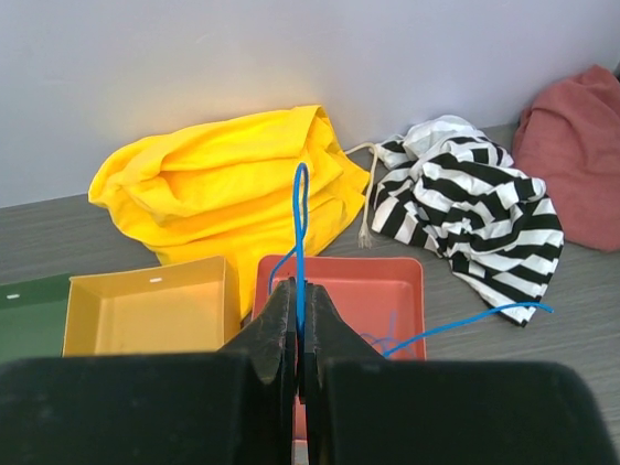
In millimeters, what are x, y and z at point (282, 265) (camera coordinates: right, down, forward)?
(-31, 38, 500)

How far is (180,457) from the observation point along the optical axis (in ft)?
0.096

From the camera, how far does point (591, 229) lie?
0.508m

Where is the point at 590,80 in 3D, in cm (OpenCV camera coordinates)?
(35.1, -19.0, 53.8)

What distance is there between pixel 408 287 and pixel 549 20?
1.121ft

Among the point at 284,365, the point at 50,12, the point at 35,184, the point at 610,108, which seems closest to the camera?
the point at 284,365

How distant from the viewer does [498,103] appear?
0.588 metres

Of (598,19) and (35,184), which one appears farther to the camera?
(35,184)

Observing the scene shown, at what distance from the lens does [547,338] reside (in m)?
0.474

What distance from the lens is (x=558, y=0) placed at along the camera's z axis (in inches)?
18.33

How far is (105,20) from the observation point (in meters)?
0.422

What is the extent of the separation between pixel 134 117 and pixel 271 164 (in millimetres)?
185

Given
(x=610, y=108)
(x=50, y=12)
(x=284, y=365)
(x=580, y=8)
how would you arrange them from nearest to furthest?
(x=284, y=365)
(x=50, y=12)
(x=580, y=8)
(x=610, y=108)

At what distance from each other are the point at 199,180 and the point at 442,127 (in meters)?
0.313

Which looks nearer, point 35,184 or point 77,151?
point 77,151

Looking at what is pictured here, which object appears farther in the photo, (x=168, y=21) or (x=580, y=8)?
(x=580, y=8)

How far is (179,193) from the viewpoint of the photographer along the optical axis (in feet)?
1.578

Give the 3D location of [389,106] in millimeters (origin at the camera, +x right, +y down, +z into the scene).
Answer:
(105, -165, 568)

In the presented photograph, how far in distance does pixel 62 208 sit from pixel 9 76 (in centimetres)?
21.6

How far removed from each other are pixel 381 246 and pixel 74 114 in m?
0.402

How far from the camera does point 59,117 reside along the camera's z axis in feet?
1.681

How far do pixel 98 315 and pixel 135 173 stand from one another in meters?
0.185

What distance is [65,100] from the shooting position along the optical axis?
19.45 inches
